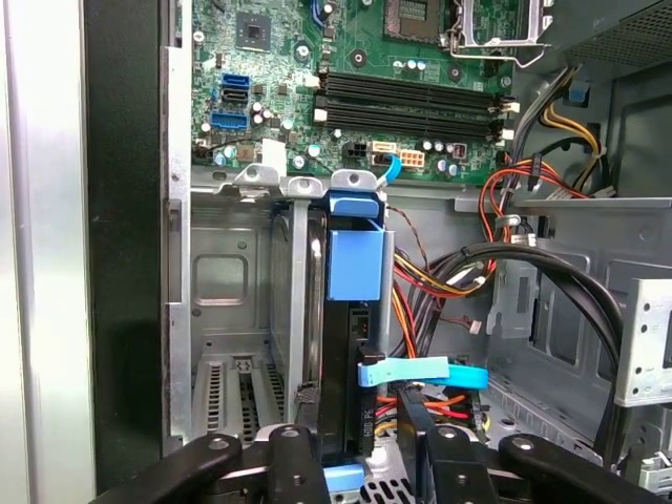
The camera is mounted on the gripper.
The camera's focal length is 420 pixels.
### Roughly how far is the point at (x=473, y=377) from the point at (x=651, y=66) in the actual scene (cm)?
around 31.1 centimetres

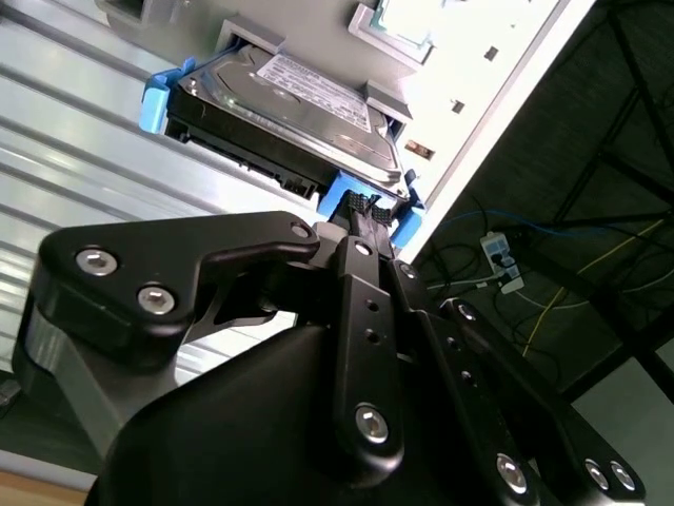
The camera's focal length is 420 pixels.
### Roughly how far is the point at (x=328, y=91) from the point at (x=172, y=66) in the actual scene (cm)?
around 12.8 centimetres

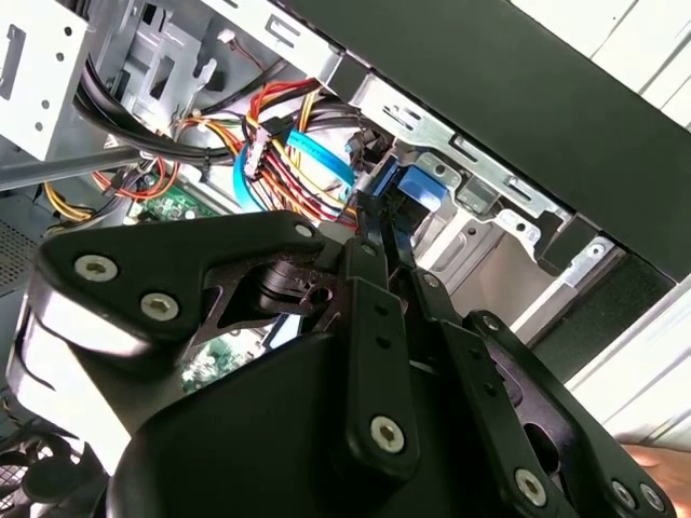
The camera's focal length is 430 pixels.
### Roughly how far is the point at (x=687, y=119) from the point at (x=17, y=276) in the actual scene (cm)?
around 46.5 centimetres

